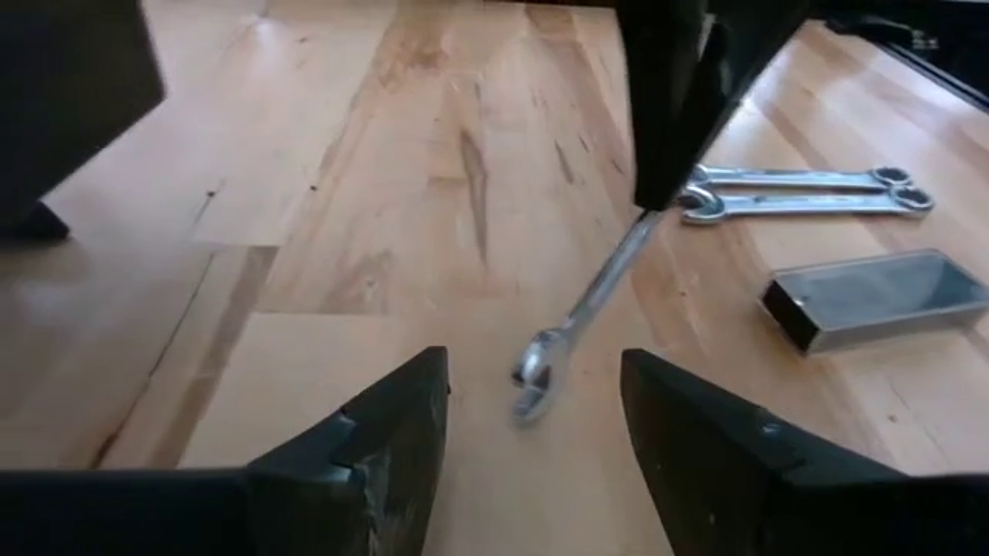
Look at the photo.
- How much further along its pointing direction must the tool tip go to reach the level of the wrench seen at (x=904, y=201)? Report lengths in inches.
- Around 4.4in forward.
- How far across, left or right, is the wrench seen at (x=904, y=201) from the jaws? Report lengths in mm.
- Something like 161mm to the right.
